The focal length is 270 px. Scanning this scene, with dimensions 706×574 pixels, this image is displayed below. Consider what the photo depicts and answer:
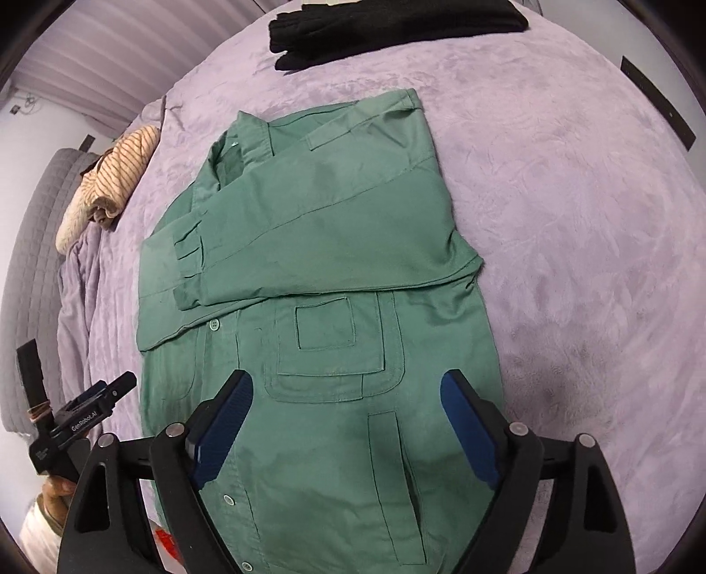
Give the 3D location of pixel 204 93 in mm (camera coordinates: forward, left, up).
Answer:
(536, 410, 599)

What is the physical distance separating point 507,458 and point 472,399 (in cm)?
2.8

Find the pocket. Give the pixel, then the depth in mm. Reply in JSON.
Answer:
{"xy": [329, 349], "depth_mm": 227}

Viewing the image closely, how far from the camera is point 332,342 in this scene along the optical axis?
0.229 m

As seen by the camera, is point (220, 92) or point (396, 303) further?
point (220, 92)

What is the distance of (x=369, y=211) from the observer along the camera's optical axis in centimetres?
23.0

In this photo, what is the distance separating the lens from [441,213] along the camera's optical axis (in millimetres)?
197

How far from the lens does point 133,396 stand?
38.7cm

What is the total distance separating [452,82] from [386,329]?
0.926 feet

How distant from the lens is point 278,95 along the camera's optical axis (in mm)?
339

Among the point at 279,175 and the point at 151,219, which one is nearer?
the point at 279,175

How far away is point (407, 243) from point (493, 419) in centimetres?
16.2

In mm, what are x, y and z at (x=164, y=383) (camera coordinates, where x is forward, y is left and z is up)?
(319, 264, -118)

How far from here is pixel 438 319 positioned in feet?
0.632

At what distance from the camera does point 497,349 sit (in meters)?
0.170

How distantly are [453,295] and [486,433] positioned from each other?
0.136m

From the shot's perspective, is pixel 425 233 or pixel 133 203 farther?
pixel 133 203

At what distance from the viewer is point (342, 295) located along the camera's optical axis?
0.767 ft
